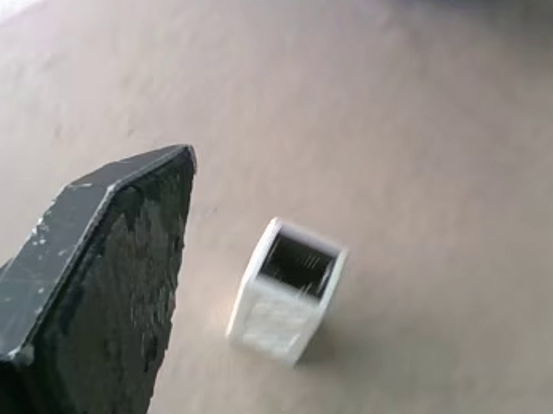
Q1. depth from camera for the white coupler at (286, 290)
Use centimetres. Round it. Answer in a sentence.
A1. The white coupler at (286, 290) is at a depth of 13 cm.

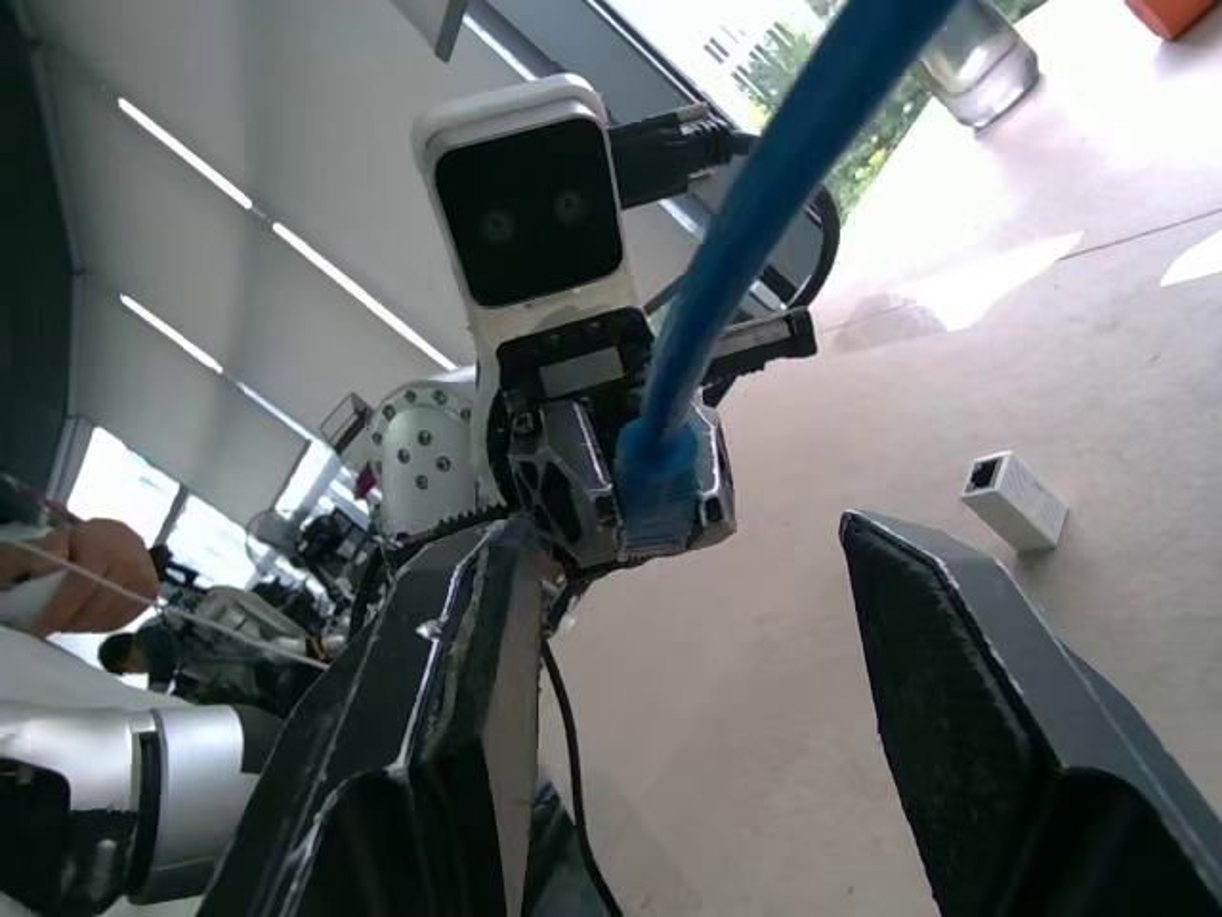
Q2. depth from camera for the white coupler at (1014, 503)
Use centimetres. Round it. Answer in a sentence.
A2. The white coupler at (1014, 503) is at a depth of 27 cm.

